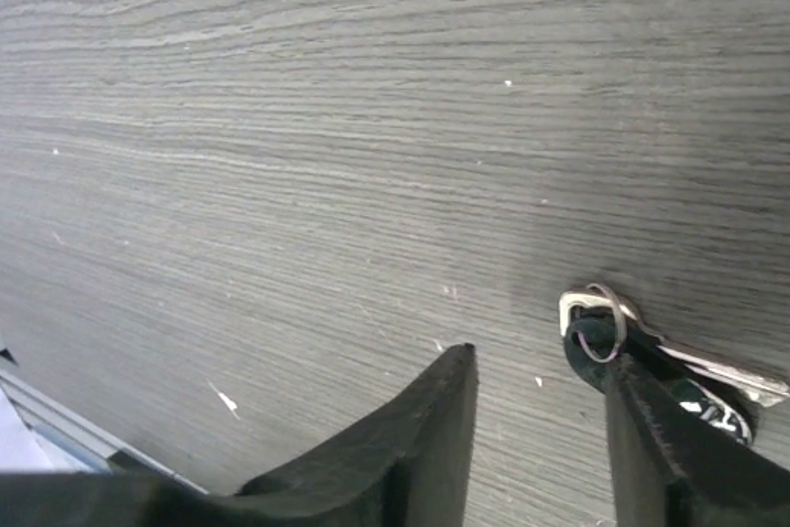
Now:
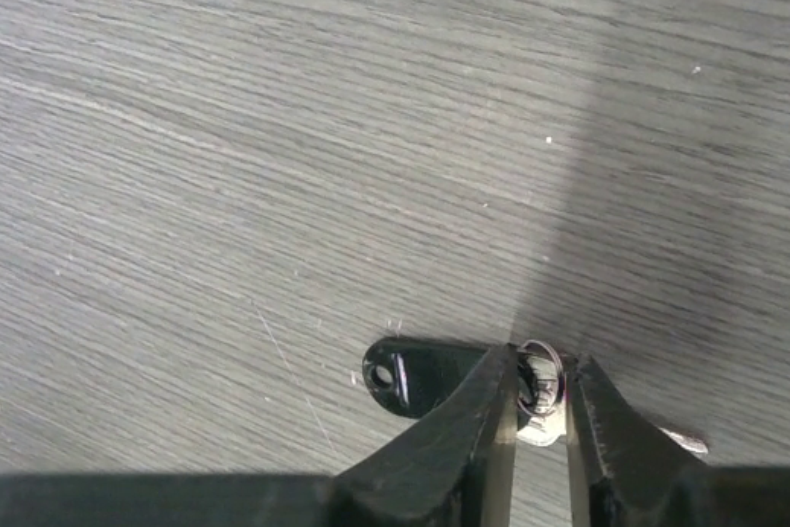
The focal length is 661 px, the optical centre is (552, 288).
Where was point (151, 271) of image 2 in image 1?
[279, 282]
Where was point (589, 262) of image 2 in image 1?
[583, 196]
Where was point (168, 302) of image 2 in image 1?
[298, 304]
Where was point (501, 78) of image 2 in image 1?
[450, 35]
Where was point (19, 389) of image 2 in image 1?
[240, 390]
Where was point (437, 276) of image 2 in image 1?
[466, 240]
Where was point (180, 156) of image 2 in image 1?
[262, 181]
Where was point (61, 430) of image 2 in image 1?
[274, 418]
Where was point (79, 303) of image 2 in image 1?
[248, 317]
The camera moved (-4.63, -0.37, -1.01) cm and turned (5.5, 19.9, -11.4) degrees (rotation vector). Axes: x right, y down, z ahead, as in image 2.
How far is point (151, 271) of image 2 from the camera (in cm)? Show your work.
In image 1: (279, 282)
Lens distortion: small
Without the rotation = (279, 282) rotated by (-5.5, -19.9, 11.4) degrees = (-46, 258)
Shift in x = -46 - 151 = -197 px
Pixels from centre = -46 - 552 = -598 px
Depth = (focal length × move right - pixels from centre × move ahead) / shift = (661 × (-4.63) - (-598) × (-1.01)) / (-197) = (-3060.43 - 603.98) / (-197) = -3664.41 / (-197) = 18.6 cm
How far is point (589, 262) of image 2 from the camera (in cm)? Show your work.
In image 1: (583, 196)
Lens distortion: small
Without the rotation = (583, 196) rotated by (-5.5, -19.9, 11.4) degrees = (362, 242)
Shift in x = 362 - 589 = -227 px
Pixels from centre = 362 - 552 = -190 px
Depth = (focal length × move right - pixels from centre × move ahead) / shift = (661 × (-4.63) - (-190) × (-1.01)) / (-227) = (-3060.43 - 191.9) / (-227) = -3252.33 / (-227) = 14.3 cm
